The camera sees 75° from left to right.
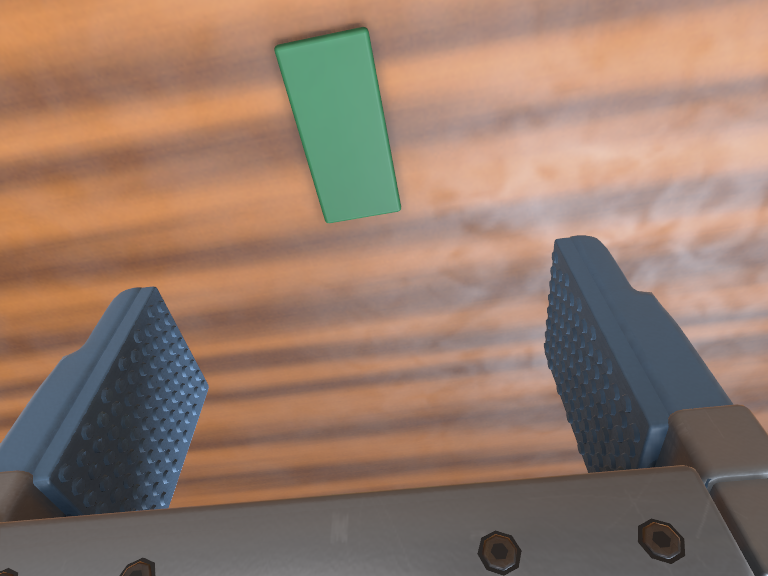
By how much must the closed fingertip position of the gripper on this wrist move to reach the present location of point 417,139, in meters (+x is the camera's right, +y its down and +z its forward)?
(0.021, -0.074, 0.093)

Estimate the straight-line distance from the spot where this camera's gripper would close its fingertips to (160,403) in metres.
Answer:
0.052

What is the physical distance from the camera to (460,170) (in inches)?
9.19

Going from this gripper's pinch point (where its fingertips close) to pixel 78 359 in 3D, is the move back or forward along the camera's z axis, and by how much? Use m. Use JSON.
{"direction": "back", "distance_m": 0.027}

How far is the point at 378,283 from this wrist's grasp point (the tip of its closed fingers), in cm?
14.3

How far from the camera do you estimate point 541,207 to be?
0.807 ft

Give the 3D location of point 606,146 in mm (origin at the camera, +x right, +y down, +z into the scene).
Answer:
(100, -64, 227)

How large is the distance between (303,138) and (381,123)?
0.113ft

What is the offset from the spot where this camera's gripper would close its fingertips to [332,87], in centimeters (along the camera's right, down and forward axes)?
(-1.5, -9.0, 7.5)

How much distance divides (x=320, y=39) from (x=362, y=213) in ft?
0.256

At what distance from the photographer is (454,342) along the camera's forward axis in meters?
0.302

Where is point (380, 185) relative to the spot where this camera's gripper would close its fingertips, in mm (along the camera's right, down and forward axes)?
(4, -56, 102)

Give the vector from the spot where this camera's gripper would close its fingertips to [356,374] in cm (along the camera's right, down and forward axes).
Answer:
(-1.2, 4.6, 18.7)

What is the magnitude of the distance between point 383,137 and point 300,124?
0.118ft

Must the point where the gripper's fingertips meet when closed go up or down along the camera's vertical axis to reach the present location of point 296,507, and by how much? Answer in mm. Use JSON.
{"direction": "down", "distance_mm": 20}

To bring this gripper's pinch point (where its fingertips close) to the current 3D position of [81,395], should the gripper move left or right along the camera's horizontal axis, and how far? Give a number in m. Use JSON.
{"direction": "left", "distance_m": 0.052}

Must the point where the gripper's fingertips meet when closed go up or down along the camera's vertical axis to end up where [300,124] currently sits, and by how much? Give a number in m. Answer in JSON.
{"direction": "up", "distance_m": 0.078}

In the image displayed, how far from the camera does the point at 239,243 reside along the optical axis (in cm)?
25.6

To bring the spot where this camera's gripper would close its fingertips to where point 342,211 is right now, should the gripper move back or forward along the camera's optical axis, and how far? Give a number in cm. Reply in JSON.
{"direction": "forward", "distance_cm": 11.0}

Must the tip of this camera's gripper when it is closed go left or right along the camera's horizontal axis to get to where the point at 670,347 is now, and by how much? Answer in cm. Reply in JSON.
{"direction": "right", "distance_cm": 5.4}
